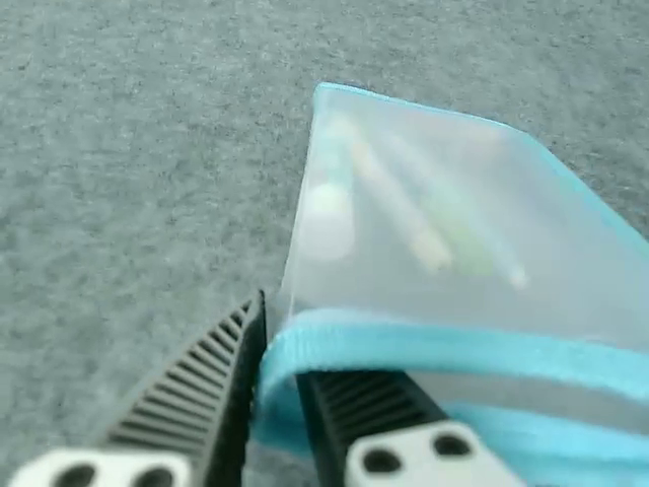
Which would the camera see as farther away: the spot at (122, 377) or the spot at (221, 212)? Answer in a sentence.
I think the spot at (221, 212).
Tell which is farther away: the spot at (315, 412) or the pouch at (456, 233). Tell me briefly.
Farther: the pouch at (456, 233)
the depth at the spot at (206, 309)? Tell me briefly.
Approximately 19.7 centimeters.
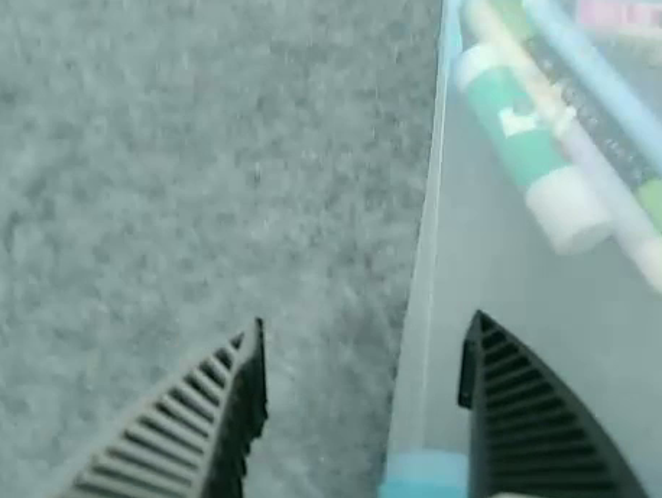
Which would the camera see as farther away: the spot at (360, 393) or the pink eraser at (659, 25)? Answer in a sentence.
I think the pink eraser at (659, 25).
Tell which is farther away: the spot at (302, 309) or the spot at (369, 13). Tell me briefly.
Farther: the spot at (369, 13)
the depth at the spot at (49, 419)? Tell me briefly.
Approximately 18.9 centimeters.
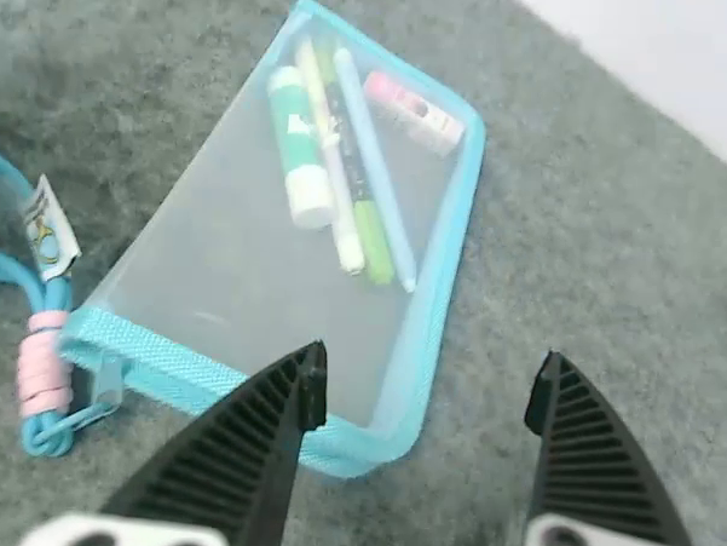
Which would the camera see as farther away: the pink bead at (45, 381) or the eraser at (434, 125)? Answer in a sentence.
I think the eraser.
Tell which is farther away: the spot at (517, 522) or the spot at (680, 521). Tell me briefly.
Farther: the spot at (517, 522)
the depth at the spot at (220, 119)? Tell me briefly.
Approximately 26.1 centimeters.
